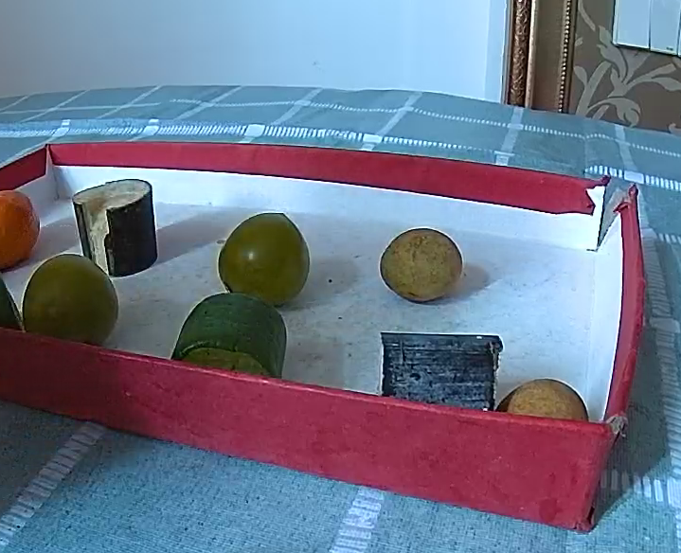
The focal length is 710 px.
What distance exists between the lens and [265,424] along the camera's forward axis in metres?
0.179

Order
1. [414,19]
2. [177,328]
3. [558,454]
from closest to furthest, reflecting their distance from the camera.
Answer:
[558,454] → [177,328] → [414,19]

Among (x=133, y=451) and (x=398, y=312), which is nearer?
(x=133, y=451)

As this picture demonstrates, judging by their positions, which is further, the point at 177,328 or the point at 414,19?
the point at 414,19

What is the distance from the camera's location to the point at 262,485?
0.184 meters

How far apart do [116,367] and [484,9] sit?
0.804 meters

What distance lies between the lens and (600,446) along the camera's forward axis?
15.2 cm

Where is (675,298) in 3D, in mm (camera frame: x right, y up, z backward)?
(147, -5, -289)

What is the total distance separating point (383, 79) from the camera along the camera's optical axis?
35.54 inches

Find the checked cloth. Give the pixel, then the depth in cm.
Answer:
(253,545), 16.4 cm

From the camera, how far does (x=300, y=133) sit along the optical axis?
496mm

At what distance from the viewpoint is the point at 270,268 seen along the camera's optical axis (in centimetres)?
25.7

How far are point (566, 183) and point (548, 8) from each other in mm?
544

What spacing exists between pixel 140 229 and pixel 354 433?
0.162 meters

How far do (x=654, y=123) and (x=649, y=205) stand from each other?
492mm

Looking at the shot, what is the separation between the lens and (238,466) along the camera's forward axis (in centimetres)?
19.0

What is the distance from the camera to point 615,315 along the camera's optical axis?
0.237m

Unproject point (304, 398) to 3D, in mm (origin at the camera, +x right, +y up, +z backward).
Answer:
(-9, -29, -169)
